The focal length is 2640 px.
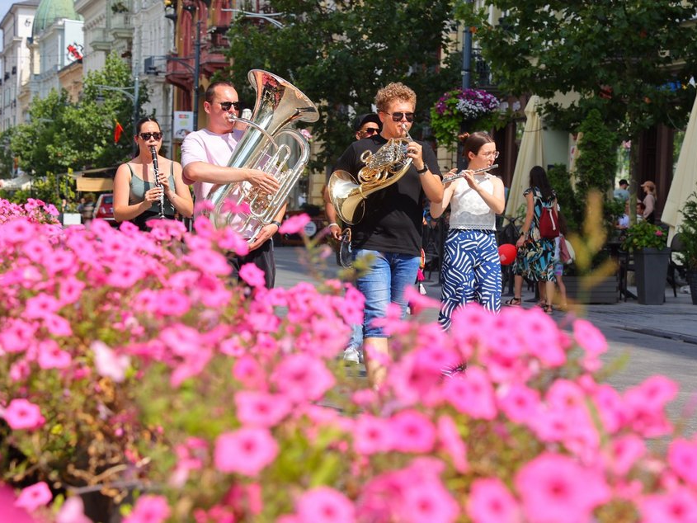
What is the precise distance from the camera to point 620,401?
17.4 feet

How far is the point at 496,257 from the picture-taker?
16341 mm

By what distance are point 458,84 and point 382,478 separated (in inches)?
2310

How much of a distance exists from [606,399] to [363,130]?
13.9 m

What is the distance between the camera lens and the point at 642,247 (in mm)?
34122

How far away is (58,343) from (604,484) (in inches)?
107

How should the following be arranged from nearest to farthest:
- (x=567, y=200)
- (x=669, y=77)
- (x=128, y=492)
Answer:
(x=128, y=492) < (x=567, y=200) < (x=669, y=77)

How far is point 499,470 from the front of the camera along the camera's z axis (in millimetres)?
4868

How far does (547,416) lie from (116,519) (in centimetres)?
236

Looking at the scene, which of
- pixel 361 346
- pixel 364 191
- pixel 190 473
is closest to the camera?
pixel 190 473

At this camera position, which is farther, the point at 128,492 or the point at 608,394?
the point at 128,492

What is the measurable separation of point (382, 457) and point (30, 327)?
2.41 meters

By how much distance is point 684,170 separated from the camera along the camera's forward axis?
3729cm

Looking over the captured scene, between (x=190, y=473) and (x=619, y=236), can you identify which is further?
(x=619, y=236)

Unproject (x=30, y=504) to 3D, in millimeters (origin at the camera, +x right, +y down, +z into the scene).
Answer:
(-763, 582, 6328)

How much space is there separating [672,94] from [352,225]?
91.7 ft

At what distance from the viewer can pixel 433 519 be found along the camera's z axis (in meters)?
4.21

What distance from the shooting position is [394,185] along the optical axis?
14128mm

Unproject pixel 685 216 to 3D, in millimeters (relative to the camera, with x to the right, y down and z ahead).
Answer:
(4457, -594, 34814)

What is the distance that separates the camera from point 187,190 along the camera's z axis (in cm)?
1497

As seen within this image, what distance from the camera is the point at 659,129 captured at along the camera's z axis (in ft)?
175

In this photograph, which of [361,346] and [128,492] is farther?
[361,346]

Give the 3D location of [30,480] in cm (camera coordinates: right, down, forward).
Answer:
(-95, 66, 792)
